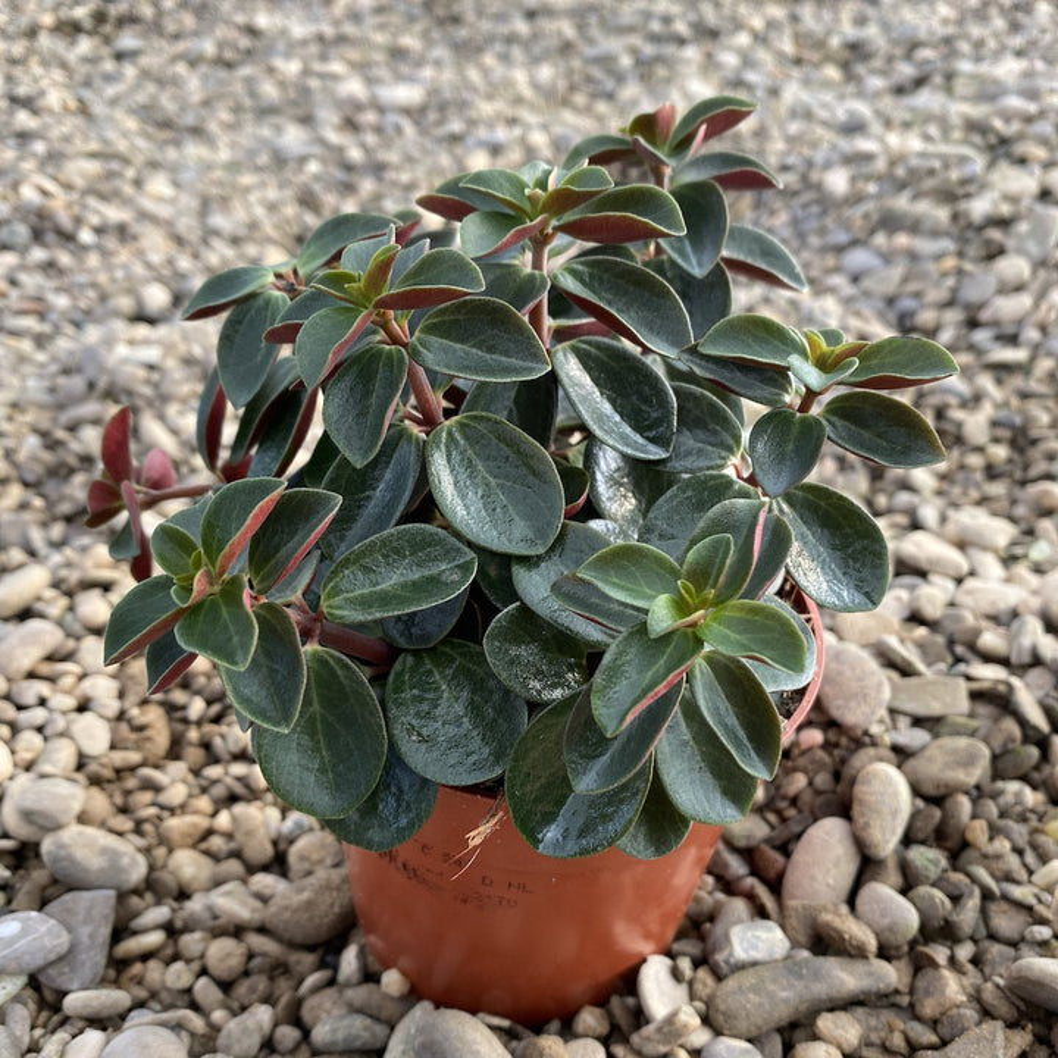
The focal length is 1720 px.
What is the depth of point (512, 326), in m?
0.374
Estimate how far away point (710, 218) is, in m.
0.423
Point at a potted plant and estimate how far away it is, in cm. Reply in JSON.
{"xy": [516, 538], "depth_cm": 37.3}
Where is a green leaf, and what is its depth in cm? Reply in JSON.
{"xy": [326, 741], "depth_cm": 36.9}
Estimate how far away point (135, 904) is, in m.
0.493
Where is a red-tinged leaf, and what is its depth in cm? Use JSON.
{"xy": [237, 519], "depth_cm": 35.4}
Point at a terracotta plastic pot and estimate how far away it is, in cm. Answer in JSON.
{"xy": [522, 910], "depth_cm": 42.5}
